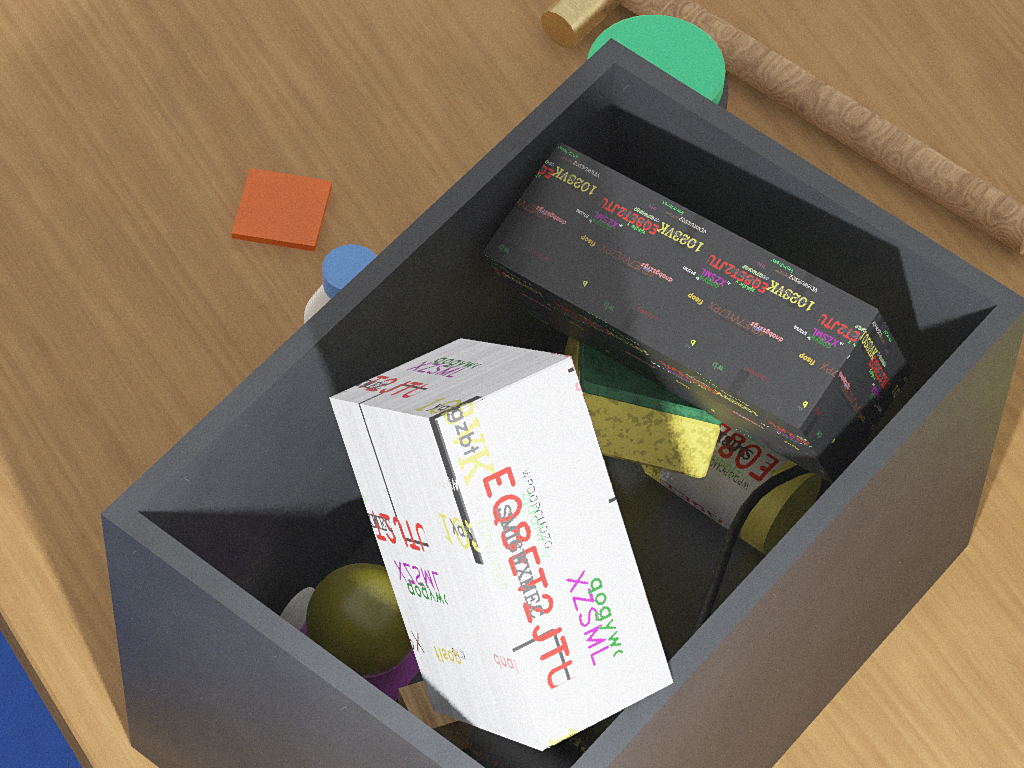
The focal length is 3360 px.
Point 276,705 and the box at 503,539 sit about 0.17 meters from each other.
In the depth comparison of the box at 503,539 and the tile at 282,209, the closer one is the box.
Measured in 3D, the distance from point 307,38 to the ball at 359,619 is 0.49 meters.
